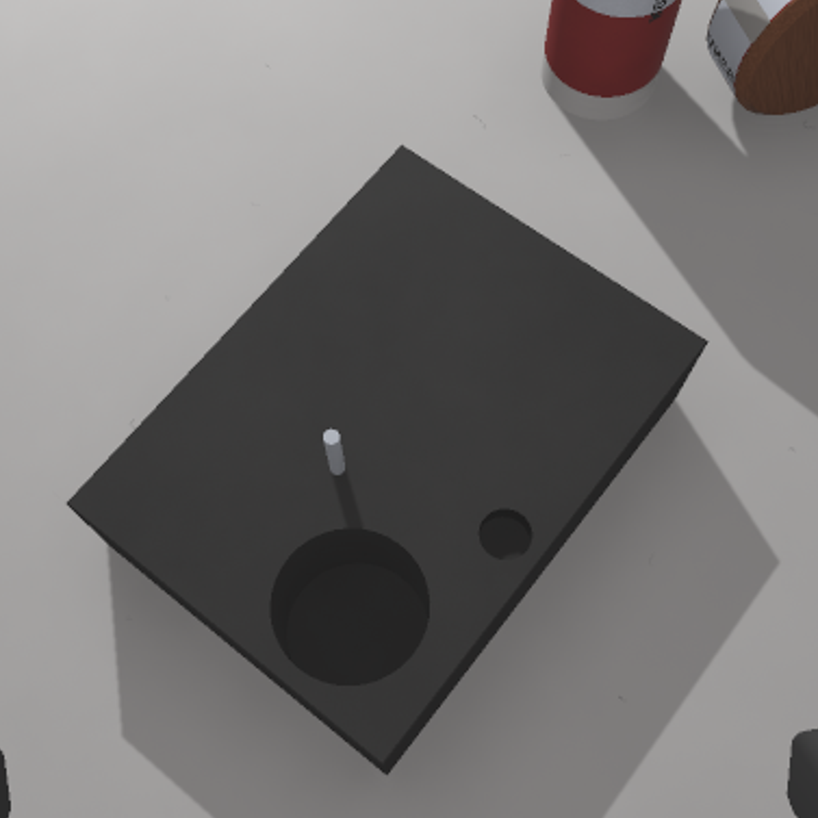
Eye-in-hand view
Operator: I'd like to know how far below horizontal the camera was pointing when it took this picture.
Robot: About 67°.
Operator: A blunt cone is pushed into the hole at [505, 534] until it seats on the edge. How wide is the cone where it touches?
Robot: About 0.018 meters.
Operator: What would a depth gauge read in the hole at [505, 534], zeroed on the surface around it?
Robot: About 0.009 meters.
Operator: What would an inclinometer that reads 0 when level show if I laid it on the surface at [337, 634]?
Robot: About 0°.
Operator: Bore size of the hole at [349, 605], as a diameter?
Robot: About 0.052 meters.
